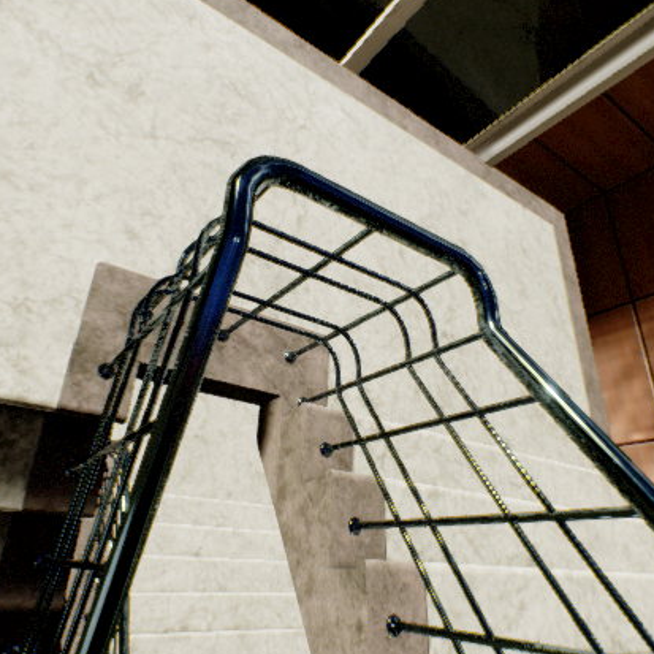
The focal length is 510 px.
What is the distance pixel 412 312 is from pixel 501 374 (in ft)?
2.47

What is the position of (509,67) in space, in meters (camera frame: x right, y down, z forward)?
(1.20, -1.72, 3.36)

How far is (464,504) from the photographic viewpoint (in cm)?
203

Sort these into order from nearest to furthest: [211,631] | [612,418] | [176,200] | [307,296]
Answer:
[176,200], [307,296], [612,418], [211,631]

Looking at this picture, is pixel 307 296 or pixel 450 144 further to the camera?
pixel 450 144

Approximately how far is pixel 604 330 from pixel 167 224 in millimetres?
3336

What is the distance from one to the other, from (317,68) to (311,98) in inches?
10.9

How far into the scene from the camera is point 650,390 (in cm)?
351

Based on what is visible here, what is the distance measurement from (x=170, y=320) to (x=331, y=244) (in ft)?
4.77

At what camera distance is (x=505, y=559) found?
6.76 feet

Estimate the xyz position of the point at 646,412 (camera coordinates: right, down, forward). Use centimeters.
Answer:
(216, 58, 349)

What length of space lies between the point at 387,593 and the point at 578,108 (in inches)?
130

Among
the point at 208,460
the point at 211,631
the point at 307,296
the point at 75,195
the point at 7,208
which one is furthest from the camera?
the point at 208,460

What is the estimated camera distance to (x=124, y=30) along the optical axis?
223cm

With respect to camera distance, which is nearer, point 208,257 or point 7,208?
point 7,208

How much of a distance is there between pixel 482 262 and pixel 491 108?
1.18 m

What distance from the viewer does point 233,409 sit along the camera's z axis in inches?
230

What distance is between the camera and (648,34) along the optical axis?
3030 mm

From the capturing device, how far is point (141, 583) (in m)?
4.22

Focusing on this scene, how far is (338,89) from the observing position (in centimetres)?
306

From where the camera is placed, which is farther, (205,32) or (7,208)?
(205,32)

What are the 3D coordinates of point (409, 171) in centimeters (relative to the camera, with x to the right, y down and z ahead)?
(52, -99, 323)

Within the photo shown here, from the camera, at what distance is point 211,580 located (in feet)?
15.0
